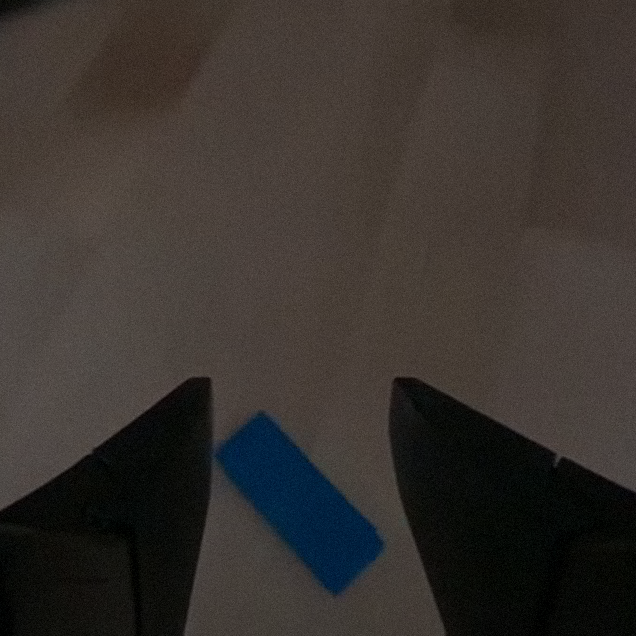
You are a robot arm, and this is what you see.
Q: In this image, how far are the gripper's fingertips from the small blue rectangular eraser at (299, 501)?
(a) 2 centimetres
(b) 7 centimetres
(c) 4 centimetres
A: (b) 7 centimetres
